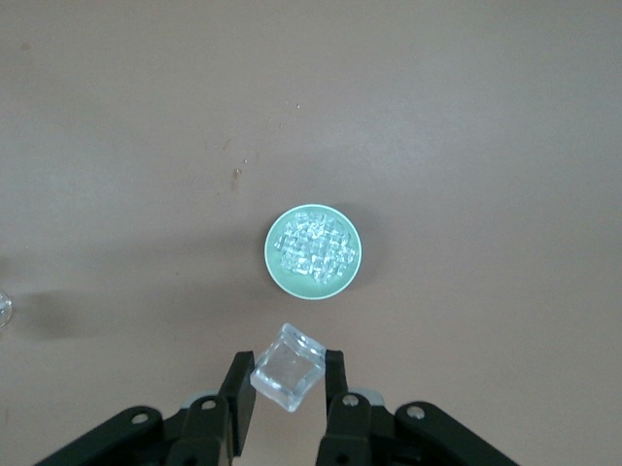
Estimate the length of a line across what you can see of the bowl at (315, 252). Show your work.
Real span ≈ 13.6 cm
Edge pixels: (264, 251), (362, 251)
Span in the image = 362 − 264 = 98 px
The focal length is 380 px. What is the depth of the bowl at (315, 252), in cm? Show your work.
Distance = focal length × real span ÷ span in the image = 380 × 13.6 ÷ 98 = 52.7 cm
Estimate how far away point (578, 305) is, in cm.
57.0
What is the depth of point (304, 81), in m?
0.543
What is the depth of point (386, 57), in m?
0.534
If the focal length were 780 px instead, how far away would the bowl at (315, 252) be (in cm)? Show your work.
Distance = focal length × real span ÷ span in the image = 780 × 13.6 ÷ 98 = 108.2 cm
